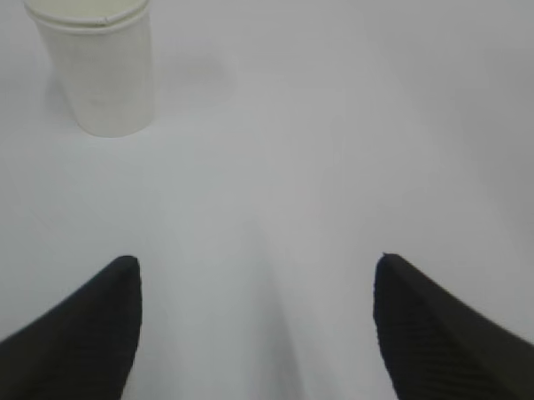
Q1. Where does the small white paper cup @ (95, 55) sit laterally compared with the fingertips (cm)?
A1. The sideways correction needed to align the end effector with the small white paper cup @ (95, 55) is 8.8 centimetres left.

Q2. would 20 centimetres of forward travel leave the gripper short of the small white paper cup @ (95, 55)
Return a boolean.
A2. false

